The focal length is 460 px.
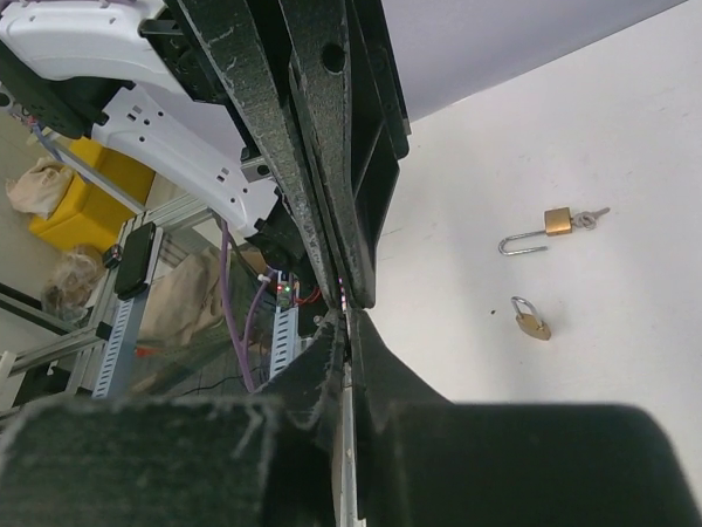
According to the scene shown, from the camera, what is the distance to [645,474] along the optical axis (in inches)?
1.22

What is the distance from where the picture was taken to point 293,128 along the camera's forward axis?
14.9cm

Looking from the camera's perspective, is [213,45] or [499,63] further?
[499,63]

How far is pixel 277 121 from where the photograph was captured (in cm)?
14.8

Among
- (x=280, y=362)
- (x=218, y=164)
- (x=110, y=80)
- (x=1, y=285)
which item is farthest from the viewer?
(x=1, y=285)

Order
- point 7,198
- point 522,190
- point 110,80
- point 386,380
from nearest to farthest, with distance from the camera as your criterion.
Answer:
point 386,380
point 110,80
point 522,190
point 7,198

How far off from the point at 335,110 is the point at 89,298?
274.1 cm

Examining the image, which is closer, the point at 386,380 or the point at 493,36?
the point at 386,380

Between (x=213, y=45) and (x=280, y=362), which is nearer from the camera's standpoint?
(x=213, y=45)

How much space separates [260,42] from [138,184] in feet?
9.54

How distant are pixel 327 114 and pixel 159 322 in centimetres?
100.6

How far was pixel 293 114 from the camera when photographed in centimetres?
15.0

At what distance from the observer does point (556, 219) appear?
0.50 meters

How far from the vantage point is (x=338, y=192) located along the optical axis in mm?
147

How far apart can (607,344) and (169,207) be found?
2.824 feet

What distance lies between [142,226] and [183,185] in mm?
498

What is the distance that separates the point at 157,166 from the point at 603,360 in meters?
0.48

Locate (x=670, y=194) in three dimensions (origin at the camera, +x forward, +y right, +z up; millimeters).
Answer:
(464, 331, 71)

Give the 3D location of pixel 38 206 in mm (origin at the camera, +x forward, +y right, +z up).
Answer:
(2405, -1662, 302)

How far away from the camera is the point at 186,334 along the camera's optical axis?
98.1cm

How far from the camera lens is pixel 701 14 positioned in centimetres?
56.6

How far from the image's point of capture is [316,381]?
87 mm

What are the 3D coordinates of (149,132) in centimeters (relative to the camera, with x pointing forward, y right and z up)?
(46.4, -20.6, 13.3)
